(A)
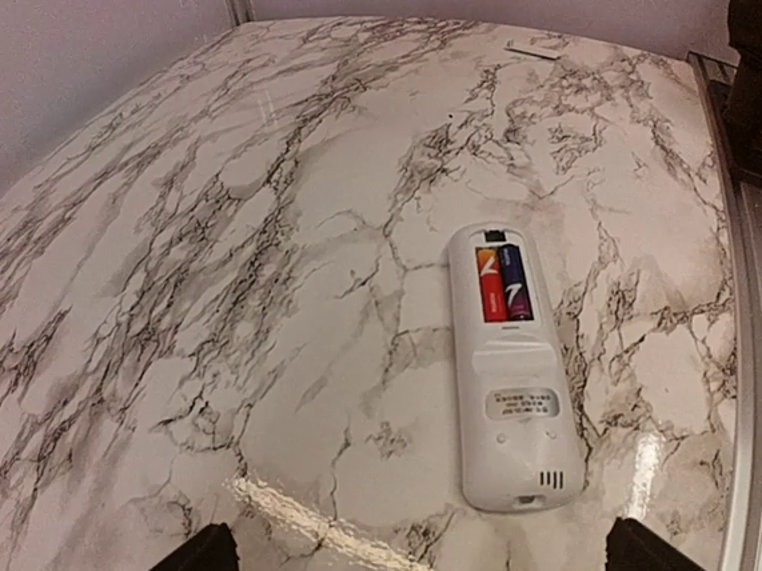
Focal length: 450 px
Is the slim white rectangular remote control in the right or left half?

right

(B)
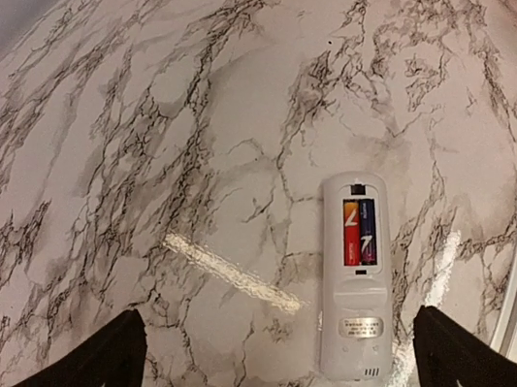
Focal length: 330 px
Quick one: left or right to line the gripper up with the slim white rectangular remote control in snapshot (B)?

right

